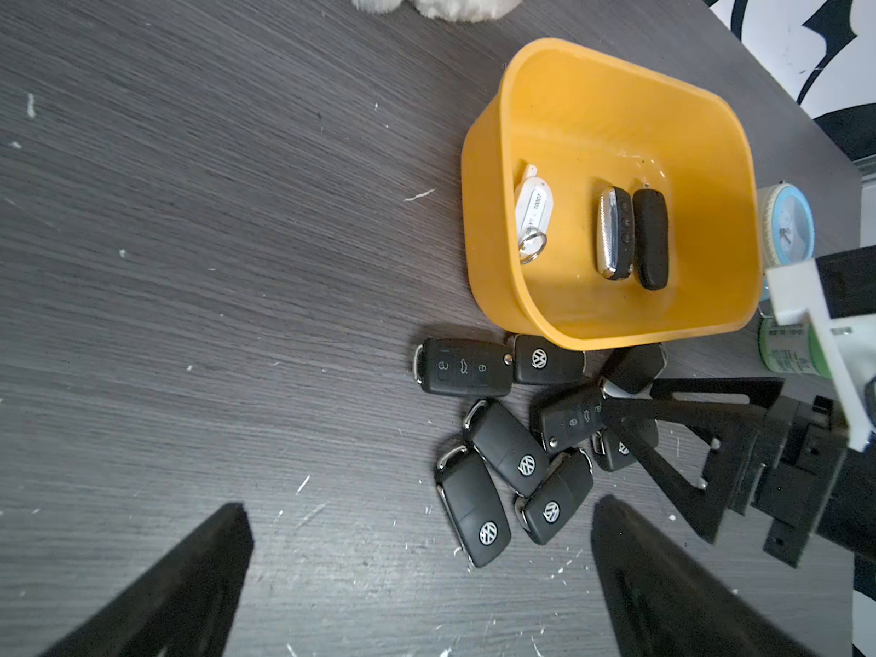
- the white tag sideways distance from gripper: 8.0 centimeters right
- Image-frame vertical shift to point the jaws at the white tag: up
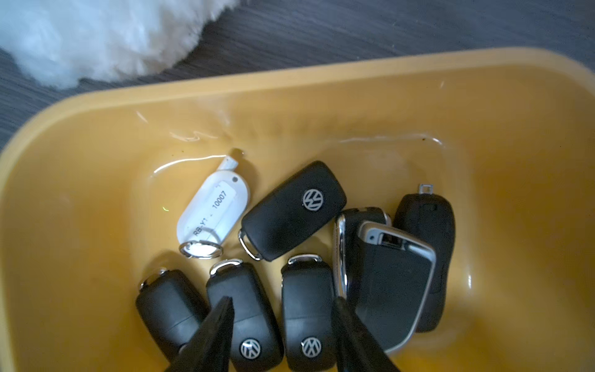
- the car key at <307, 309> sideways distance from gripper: 1.0 centimeters right
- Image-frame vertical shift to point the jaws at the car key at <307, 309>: down
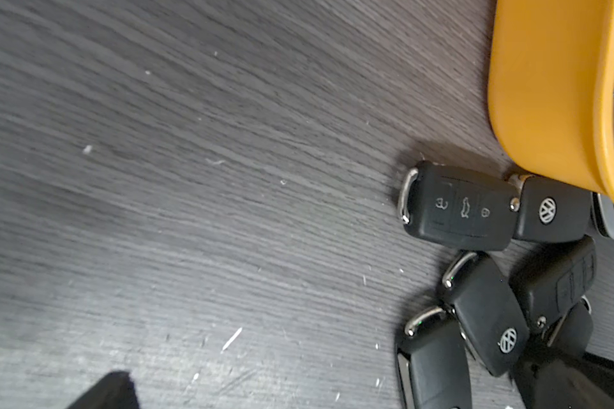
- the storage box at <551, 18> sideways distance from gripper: 8.8 centimeters right
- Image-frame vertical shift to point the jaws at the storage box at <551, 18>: up
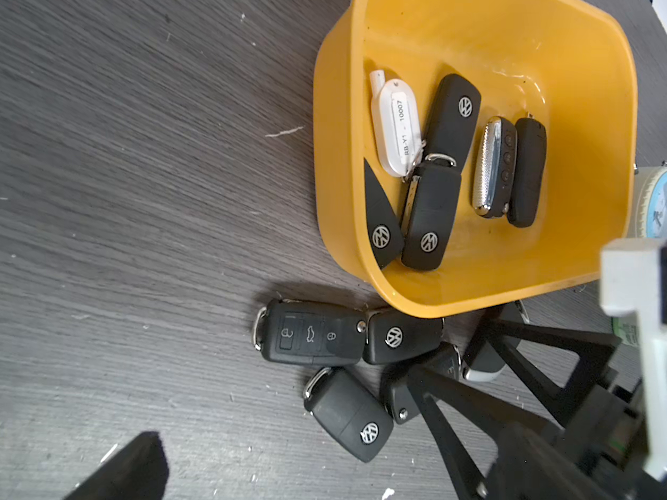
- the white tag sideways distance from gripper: 4.1 centimeters right
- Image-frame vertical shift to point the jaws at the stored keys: up
